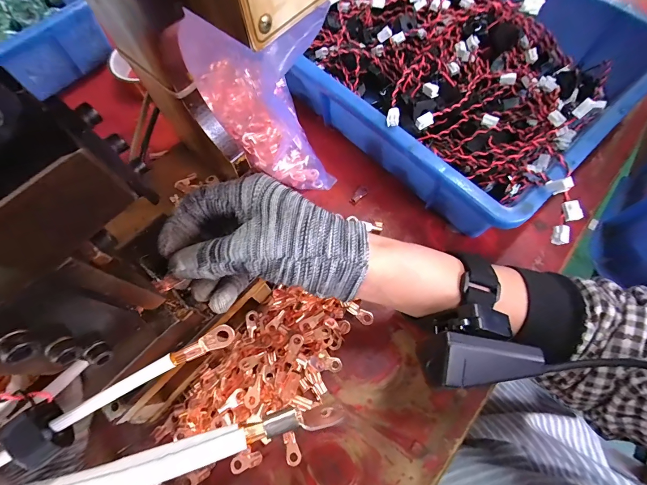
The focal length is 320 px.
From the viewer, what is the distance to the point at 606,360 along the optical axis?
0.200 meters

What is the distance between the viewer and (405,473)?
0.246 metres

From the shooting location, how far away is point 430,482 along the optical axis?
244 millimetres

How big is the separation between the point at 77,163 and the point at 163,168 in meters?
0.299

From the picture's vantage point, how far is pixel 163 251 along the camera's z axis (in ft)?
0.639

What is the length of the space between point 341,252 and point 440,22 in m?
0.338

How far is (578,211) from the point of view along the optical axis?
0.233 m

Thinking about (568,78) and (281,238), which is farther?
(568,78)

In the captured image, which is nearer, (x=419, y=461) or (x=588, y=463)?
(x=419, y=461)

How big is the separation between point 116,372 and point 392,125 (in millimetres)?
268

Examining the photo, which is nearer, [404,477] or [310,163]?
[404,477]

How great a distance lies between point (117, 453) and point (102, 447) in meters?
0.013

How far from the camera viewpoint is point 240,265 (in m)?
0.179

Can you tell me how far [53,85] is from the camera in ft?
1.363

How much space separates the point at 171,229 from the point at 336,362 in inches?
6.84

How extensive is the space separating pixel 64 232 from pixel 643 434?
32.9 centimetres

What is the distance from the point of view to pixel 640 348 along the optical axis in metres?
0.201

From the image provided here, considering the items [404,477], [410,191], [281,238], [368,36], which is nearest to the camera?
[281,238]

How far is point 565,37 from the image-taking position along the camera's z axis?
380 millimetres

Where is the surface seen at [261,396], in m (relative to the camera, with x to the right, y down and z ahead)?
(-0.050, 0.124, 0.260)

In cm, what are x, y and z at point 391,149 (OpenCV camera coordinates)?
(6.2, -8.5, 29.5)

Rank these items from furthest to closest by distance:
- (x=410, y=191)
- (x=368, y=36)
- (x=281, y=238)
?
(x=368, y=36)
(x=410, y=191)
(x=281, y=238)

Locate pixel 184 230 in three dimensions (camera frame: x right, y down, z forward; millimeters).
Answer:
(-86, -8, 200)
